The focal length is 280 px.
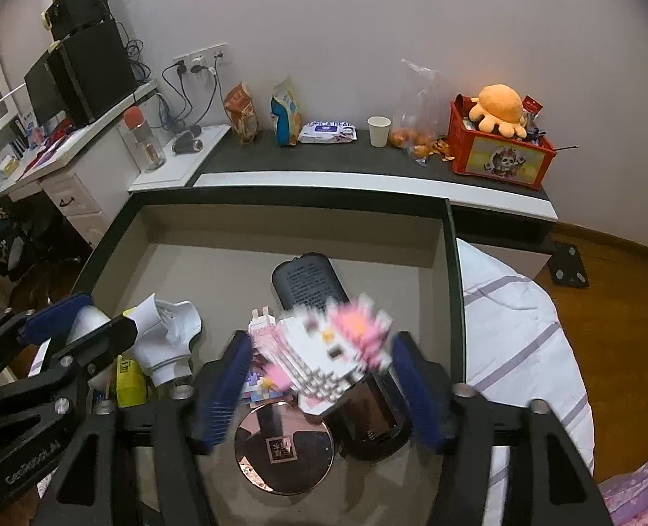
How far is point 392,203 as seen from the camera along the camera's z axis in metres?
0.192

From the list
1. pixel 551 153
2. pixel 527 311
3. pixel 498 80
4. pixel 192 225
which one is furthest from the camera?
pixel 498 80

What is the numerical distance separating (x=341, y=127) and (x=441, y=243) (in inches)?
33.86

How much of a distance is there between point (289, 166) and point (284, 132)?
5.31 inches

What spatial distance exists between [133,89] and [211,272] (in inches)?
43.03

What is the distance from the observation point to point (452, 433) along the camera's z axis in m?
0.058

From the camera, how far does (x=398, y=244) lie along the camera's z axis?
0.692ft

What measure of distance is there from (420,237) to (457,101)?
2.670 feet

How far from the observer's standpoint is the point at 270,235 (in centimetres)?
23.2

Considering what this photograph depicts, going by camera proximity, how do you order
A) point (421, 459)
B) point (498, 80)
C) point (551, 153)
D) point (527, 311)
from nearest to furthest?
point (421, 459) < point (527, 311) < point (551, 153) < point (498, 80)

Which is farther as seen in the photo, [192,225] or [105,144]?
[105,144]

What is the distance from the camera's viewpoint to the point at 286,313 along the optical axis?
0.645ft

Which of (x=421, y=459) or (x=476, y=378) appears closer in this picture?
(x=421, y=459)

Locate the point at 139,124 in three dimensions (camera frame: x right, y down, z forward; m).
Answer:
(-0.629, -0.480, 0.729)

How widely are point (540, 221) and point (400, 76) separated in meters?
0.642

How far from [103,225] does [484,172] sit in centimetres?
131.8

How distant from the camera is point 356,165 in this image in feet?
2.669

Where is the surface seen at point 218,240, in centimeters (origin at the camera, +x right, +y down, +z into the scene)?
(-9.5, -2.1, 24.2)

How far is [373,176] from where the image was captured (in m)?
0.777

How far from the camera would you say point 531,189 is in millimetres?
711

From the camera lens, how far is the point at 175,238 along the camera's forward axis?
251 mm

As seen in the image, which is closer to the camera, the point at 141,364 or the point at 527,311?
the point at 141,364

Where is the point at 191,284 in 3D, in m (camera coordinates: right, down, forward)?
(-0.113, 0.018, 0.222)
